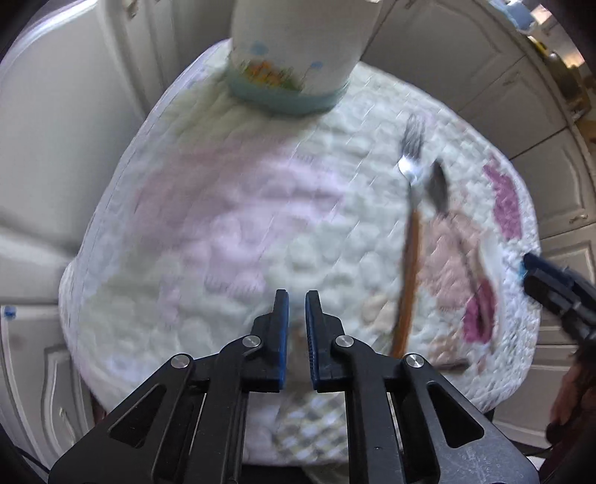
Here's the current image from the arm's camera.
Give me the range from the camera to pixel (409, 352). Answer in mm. About 144 mm.
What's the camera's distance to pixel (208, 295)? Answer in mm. About 124 mm.
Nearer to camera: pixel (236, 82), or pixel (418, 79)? Pixel (236, 82).
